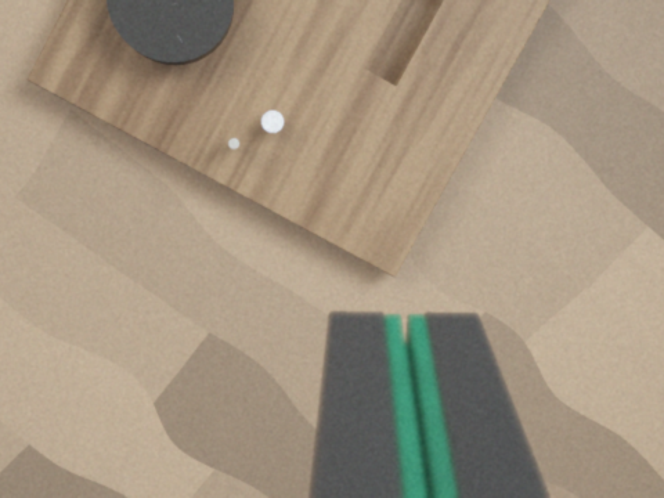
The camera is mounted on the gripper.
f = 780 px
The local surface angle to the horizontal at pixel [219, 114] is 0 deg.
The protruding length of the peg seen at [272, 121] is 0.4in.
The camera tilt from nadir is 11 deg.
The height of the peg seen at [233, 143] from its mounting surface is 0.8in.
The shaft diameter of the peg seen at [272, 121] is 0.3in.
